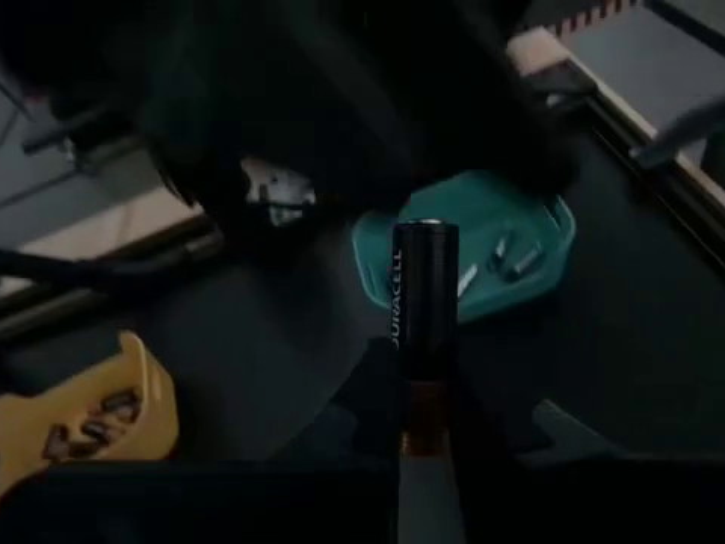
### Find the distance between the point at [61, 416] and the camera.
42.9 centimetres.

### Say the depth of the point at [515, 238].
41.2 centimetres.

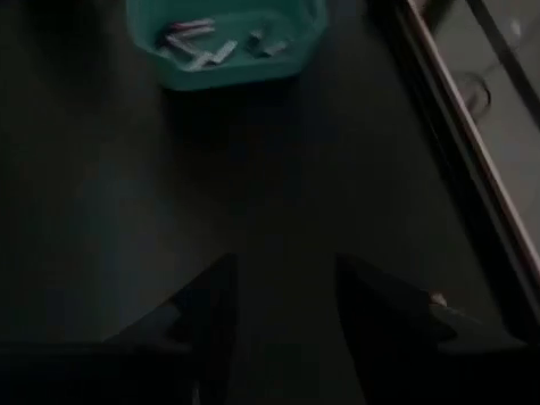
### Find the distance between the point at [257, 369] and the camera.
26.0 centimetres.

### Say the depth of the point at [508, 114].
141.2 centimetres.

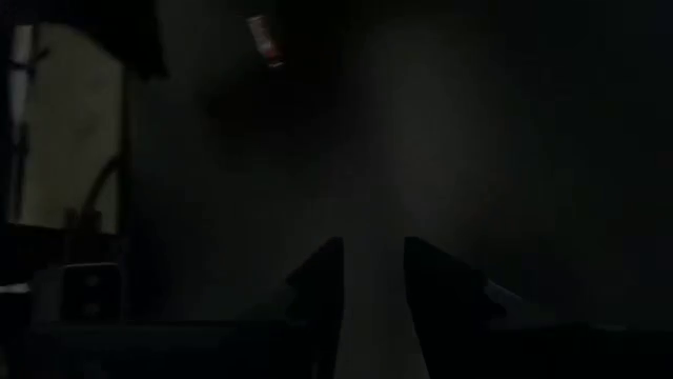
### Find the distance between the point at [80, 115] and the camera.
31.6 centimetres.

### Say the depth of the point at [59, 90].
33.4 centimetres.

